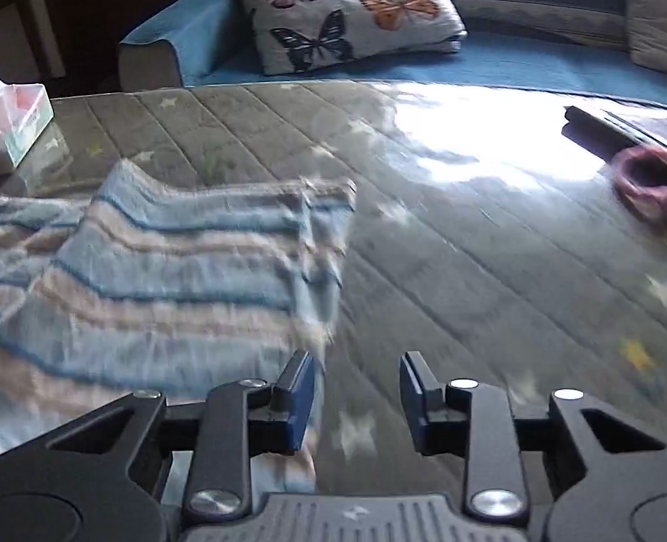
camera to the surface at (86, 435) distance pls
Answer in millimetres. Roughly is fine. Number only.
76
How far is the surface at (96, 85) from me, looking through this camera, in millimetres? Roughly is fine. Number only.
2160
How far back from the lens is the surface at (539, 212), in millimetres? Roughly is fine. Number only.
322
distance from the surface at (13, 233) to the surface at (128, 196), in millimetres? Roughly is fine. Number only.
134
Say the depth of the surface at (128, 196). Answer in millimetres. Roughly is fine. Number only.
337
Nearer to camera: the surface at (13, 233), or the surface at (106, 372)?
surface at (106, 372)
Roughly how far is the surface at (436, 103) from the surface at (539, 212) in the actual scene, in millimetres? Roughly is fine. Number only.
177
